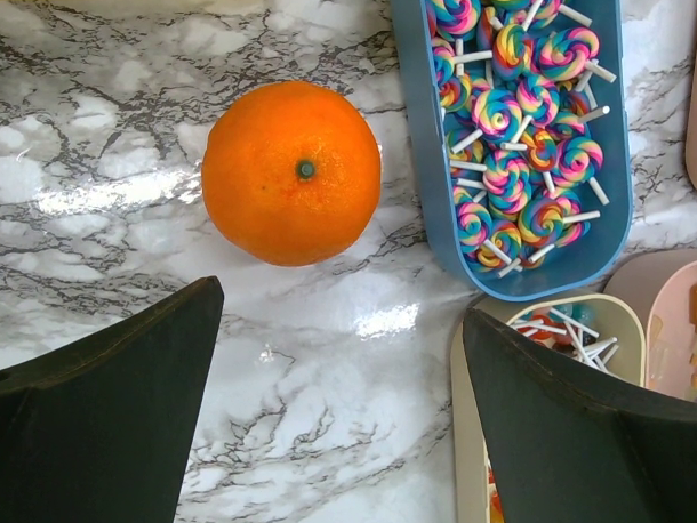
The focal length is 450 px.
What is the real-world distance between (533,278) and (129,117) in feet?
0.723

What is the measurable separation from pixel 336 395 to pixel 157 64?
0.627 feet

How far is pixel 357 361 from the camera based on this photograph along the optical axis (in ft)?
0.825

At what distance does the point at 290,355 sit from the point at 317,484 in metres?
0.081

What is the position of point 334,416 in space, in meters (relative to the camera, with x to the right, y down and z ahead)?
(-0.008, 0.088, 0.253)

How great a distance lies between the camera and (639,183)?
277mm

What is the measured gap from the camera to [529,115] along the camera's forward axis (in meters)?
0.227

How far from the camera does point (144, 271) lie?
21.9cm

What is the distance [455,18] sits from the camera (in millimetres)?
209

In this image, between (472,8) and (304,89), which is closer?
(304,89)

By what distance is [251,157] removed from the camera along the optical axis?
0.523ft

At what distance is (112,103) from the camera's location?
206mm

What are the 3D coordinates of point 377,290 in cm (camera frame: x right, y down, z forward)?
(1.6, 1.6, 24.8)

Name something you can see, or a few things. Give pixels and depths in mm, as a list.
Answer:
- orange (291, 171): 160 mm

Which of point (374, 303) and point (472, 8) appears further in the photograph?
point (374, 303)

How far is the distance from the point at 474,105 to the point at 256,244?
0.128 m

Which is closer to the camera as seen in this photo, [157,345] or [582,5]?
[157,345]

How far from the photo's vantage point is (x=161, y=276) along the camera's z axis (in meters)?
0.222
